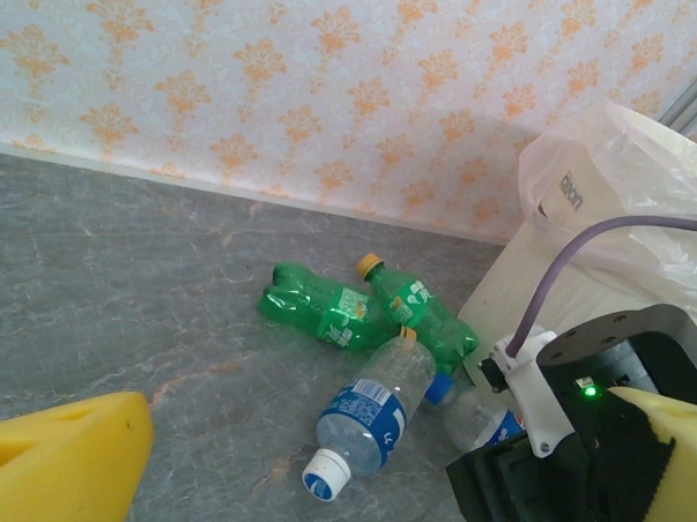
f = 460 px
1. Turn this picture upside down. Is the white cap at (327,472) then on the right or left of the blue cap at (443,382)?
Right.
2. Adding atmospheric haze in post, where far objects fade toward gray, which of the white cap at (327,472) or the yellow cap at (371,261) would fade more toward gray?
The yellow cap.
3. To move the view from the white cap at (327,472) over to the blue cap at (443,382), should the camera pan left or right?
Right.
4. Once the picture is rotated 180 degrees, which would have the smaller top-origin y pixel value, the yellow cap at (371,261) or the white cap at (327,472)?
The white cap.
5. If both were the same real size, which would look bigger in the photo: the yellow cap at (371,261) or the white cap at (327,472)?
The white cap.
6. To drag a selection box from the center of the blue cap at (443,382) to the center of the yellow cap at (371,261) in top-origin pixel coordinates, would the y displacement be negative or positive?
Negative.
